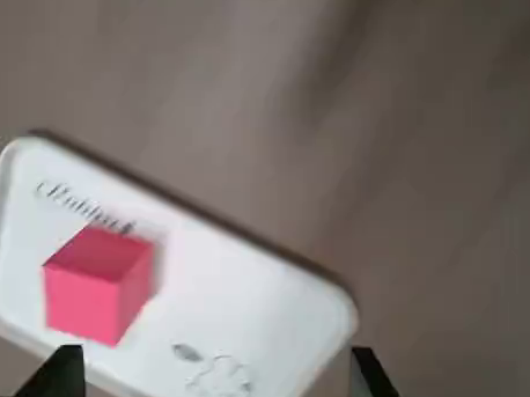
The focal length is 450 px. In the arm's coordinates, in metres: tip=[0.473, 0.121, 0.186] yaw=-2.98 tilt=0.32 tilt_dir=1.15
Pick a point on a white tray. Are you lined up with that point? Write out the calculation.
White tray: at (242, 325)
Spot straight below the gripper: (281, 179)
Error right in the picture ≈ -0.031 m
Error up in the picture ≈ -0.136 m
Picture right, in the arm's axes = (cos(yaw), sin(yaw)) = (cos(-2.98), sin(-2.98)) = (-0.987, -0.161)
Picture up, in the arm's axes = (-sin(yaw), cos(yaw)) = (0.161, -0.987)
Move = error right × picture right + error up × picture up = -0.031 × (-0.987, -0.161) + (-0.136) × (0.161, -0.987) = (0.009, 0.139) m
New position = tip + move = (0.473, 0.121) + (0.009, 0.139) = (0.482, 0.260) m
Distance to move = √(0.009² + 0.139²) = 0.139 m
Lined up (within 0.02 m)? 0.139 ≥ 0.02, so no
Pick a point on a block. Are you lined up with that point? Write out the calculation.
Block: at (97, 277)
Spot straight below the gripper: (281, 179)
Error right in the picture ≈ -0.125 m
Error up in the picture ≈ -0.063 m
Picture right, in the arm's axes = (cos(yaw), sin(yaw)) = (cos(-2.98), sin(-2.98)) = (-0.987, -0.161)
Picture up, in the arm's axes = (-sin(yaw), cos(yaw)) = (0.161, -0.987)
Move = error right × picture right + error up × picture up = -0.125 × (-0.987, -0.161) + (-0.063) × (0.161, -0.987) = (0.113, 0.082) m
New position = tip + move = (0.473, 0.121) + (0.113, 0.082) = (0.586, 0.203) m
Distance to move = √(0.113² + 0.082²) = 0.140 m
Lined up (within 0.02 m)? 0.140 ≥ 0.02, so no
